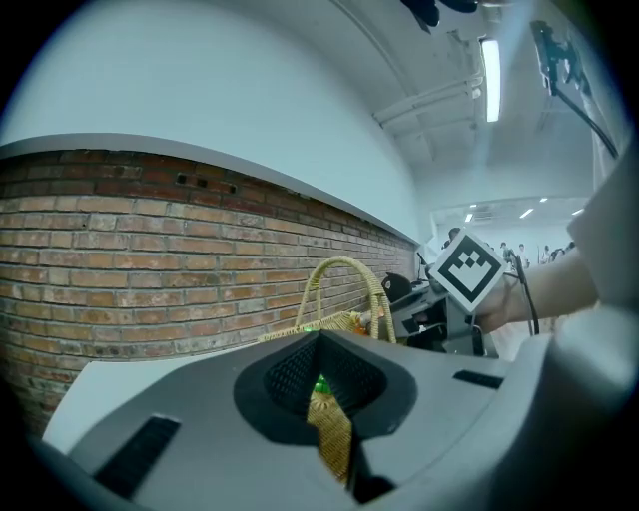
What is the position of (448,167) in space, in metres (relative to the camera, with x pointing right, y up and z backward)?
(2.558, 1.769, -2.149)

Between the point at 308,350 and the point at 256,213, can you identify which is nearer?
the point at 308,350

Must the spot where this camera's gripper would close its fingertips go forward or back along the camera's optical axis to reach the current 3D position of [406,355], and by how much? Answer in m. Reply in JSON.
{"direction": "back", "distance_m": 0.051}

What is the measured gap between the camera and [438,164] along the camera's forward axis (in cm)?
226.6

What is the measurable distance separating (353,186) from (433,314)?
90.3 centimetres

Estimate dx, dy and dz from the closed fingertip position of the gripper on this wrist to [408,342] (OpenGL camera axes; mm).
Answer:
(122, -70, -71)

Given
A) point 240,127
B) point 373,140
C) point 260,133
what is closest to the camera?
point 240,127

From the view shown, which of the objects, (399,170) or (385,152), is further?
(399,170)

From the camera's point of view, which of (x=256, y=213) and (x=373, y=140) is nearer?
(x=256, y=213)

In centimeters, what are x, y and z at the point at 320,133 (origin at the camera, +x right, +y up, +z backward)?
(1.5, 68.1, -69.2)

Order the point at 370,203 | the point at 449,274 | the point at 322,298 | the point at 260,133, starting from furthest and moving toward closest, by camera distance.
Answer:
the point at 370,203 > the point at 322,298 > the point at 260,133 > the point at 449,274

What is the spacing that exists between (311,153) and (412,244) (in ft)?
8.383

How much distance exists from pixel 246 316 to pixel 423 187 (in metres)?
3.576

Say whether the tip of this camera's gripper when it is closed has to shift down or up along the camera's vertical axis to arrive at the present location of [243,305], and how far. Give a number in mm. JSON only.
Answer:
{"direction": "down", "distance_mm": 140}

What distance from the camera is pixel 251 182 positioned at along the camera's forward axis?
0.576 m

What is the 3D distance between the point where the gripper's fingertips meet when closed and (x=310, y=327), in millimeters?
181

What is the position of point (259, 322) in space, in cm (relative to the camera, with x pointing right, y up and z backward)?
(-25.0, -27.8, -58.4)

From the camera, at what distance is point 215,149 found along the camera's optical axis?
0.353 metres

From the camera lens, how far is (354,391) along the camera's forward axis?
0.214 ft

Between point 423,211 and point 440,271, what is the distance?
331.6 cm

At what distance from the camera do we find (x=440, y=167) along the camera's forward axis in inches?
88.75

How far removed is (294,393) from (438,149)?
12.243ft

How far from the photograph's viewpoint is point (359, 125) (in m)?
1.060

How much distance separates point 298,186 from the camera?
640 millimetres

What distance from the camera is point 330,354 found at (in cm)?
9.1

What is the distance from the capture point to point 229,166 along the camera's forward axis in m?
0.452

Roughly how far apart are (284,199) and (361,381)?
0.743 m
